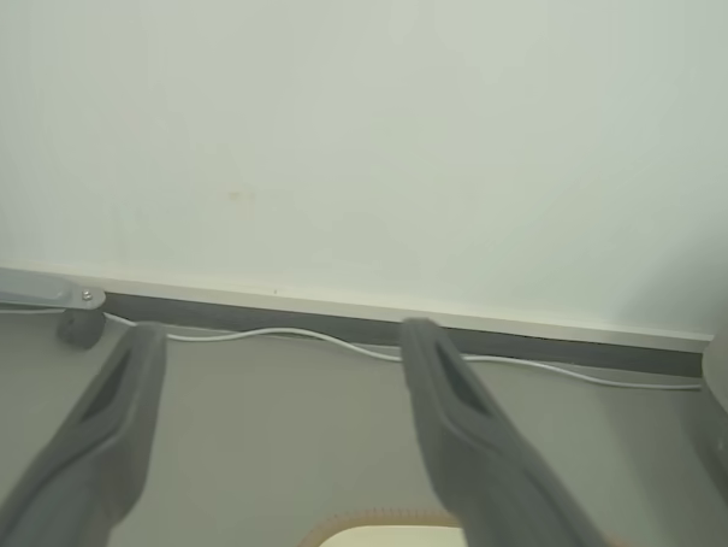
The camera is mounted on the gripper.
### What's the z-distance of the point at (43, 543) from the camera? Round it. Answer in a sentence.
The range from the camera to the point at (43, 543) is 6cm.

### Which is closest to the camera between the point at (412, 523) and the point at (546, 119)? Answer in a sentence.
Between the point at (412, 523) and the point at (546, 119), the one more in the foreground is the point at (412, 523).

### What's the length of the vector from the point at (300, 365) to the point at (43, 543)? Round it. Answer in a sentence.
Measured in 3D, the distance from the point at (300, 365) to the point at (43, 543) is 74cm.

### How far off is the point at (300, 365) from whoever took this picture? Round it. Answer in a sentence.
The distance between the camera and the point at (300, 365) comes out to 80cm.

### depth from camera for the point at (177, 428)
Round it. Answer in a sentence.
The point at (177, 428) appears at a camera distance of 68cm.

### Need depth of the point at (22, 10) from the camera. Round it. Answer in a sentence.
From where the picture was taken, the point at (22, 10) is about 58cm away.

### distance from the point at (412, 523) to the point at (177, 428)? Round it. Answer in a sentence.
Going straight from the point at (412, 523) to the point at (177, 428) covers 34cm.

